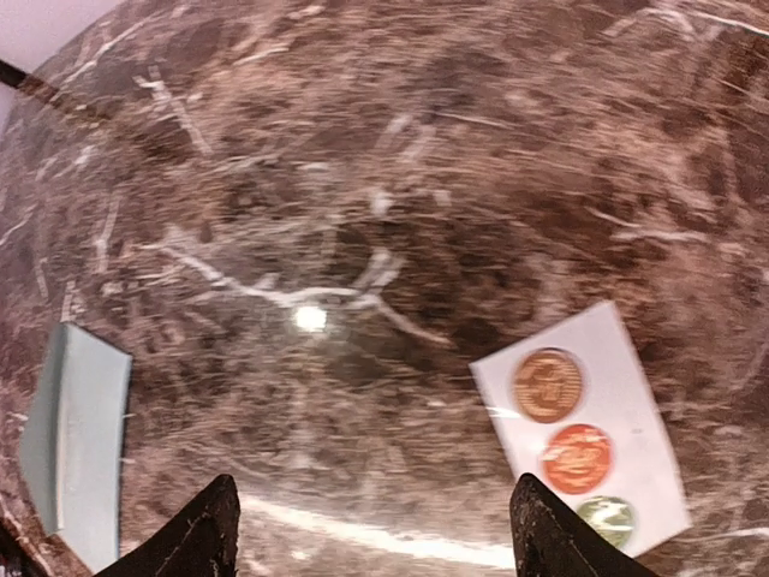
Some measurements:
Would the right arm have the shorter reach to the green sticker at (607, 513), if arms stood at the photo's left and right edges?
yes
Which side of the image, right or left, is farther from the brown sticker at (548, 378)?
left
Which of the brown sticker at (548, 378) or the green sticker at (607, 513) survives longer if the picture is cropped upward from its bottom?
the brown sticker
